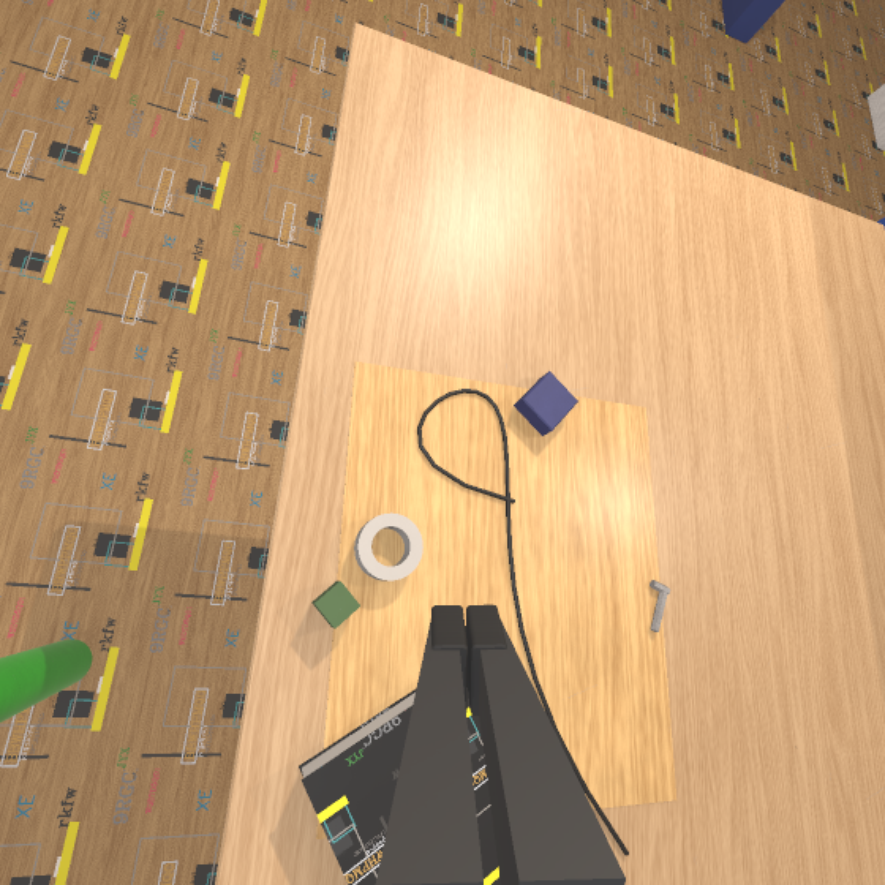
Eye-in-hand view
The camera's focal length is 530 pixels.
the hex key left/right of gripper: right
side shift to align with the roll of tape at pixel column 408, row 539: left by 0.026m
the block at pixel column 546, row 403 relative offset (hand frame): right by 0.103m, up by 0.008m, forward by 0.365m
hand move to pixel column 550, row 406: right by 0.108m, up by 0.005m, forward by 0.365m
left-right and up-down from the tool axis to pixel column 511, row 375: right by 0.074m, up by 0.033m
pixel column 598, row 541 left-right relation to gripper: right
